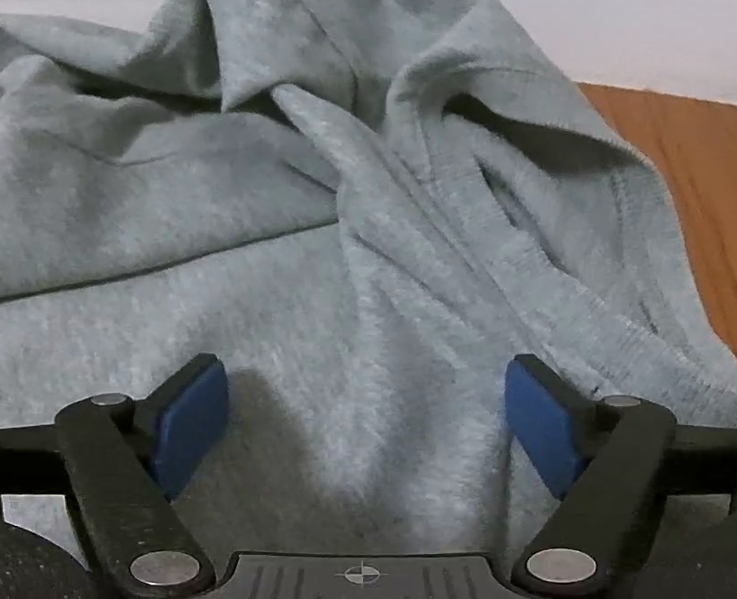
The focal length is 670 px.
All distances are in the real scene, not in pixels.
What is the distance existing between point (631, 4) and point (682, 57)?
1.60 inches

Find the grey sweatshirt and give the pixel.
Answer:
(9,240)

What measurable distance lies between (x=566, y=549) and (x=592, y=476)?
16mm

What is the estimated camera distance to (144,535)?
65 mm

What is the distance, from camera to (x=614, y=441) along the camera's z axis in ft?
0.282

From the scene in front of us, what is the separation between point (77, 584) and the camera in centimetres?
5.6

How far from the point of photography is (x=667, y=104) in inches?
12.03

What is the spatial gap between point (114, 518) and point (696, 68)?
336 mm

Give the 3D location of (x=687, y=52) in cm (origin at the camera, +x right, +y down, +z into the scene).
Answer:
(16.3, -12.2, 29.6)

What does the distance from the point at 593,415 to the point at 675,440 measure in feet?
0.051

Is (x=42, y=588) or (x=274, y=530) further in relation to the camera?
(x=274, y=530)

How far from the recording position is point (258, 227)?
0.198 meters

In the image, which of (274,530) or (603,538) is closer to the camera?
(603,538)

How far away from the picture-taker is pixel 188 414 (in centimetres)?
11.0

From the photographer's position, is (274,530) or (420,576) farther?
(274,530)

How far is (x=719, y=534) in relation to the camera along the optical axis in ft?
0.202

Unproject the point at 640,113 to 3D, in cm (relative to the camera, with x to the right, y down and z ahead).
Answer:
(13.1, -8.7, 29.5)

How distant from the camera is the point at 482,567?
6.3 centimetres
